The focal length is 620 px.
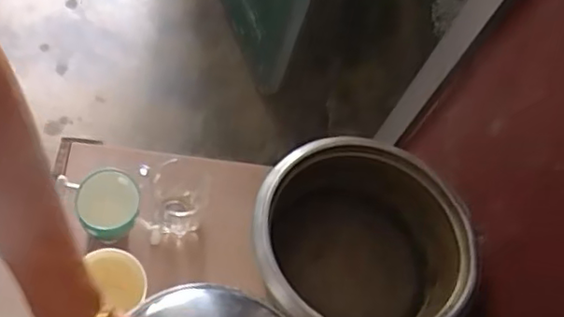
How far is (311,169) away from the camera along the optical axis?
852mm

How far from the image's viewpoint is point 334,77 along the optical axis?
158.1 cm

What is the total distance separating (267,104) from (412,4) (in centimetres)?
54.0

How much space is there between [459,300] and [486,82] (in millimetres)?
268

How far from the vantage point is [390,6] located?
1838 mm

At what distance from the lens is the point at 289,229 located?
2.849ft

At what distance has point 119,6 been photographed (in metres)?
1.652

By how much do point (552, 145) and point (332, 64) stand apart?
95.1 cm

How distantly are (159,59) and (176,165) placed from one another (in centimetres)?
81.7

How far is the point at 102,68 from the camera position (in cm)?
157.0

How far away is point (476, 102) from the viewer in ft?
2.719

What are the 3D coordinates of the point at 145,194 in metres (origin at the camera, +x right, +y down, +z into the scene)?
(-0.177, 0.046, 0.766)

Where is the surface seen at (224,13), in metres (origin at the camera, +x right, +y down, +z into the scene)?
(-0.163, -0.381, 1.651)

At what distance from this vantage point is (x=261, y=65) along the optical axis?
5.037ft

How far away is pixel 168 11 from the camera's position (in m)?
1.669

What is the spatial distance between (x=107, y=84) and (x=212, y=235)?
2.910 ft

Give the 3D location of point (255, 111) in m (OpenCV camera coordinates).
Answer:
(-0.078, -0.117, 1.580)
